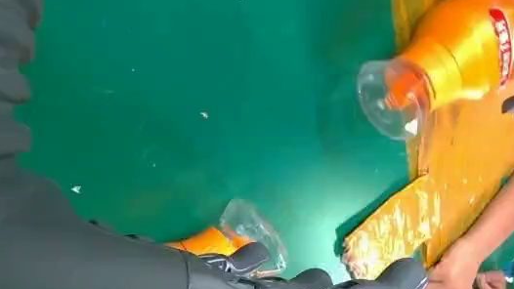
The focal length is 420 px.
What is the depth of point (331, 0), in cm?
28.1
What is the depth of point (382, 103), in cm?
31.7
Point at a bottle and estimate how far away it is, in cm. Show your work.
Position in the image: (482, 36)
Edges: (431, 8), (491, 90)
Apparent span = sqrt((491 - 431)^2 + (90 - 8)^2) = 102 px
Physical span: about 7.9 cm
Distance from the camera = focal length * physical span / apparent span = 420 * 7.9 / 102 = 32.5 cm
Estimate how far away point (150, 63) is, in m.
0.231
